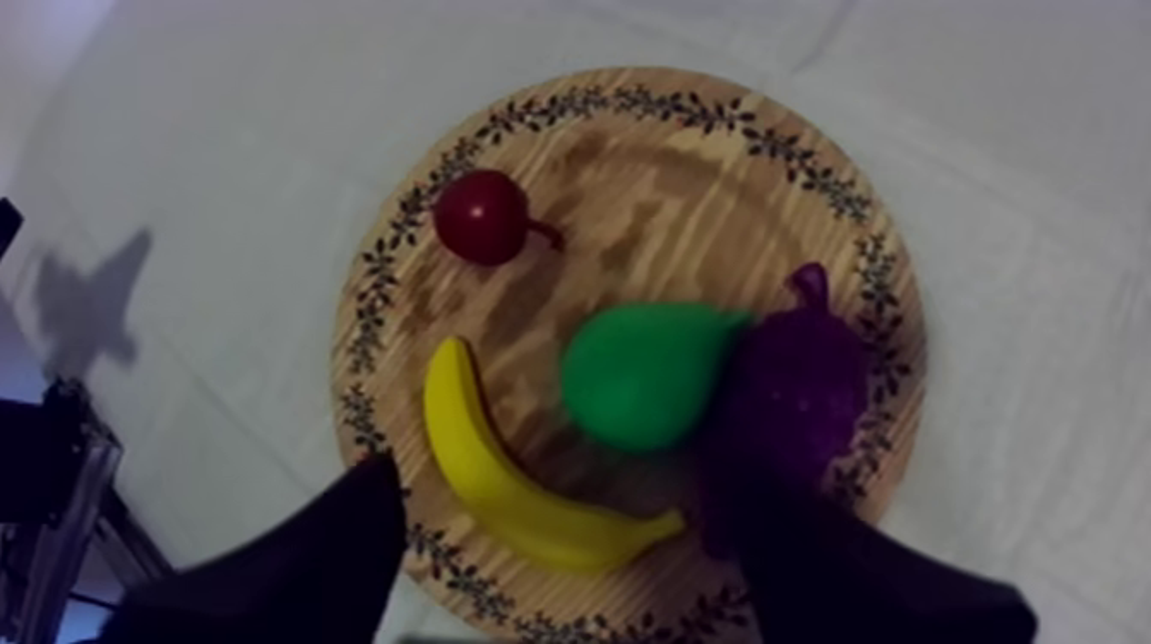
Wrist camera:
the pear width estimate - 6 centimeters
3D dist the round wooden board at (701, 192) to the pear at (644, 357) - 11 centimeters
range to the small red fruit - 31 centimeters
the pear z-depth - 26 centimeters
